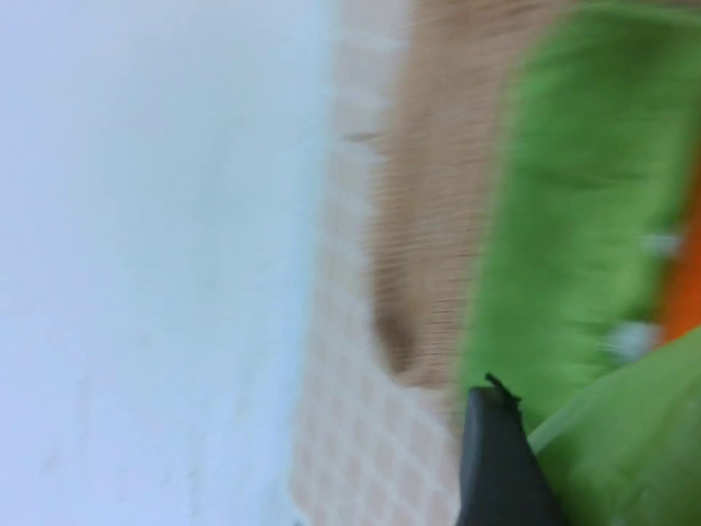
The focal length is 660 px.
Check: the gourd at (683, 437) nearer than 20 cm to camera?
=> Yep
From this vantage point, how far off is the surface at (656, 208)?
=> Roughly 29.7 cm
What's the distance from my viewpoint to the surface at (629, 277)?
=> Roughly 31.5 cm
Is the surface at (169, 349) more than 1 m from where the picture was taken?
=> Nope
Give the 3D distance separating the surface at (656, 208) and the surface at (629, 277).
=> Roughly 3.6 cm
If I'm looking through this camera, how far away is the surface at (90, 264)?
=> Roughly 55.8 cm
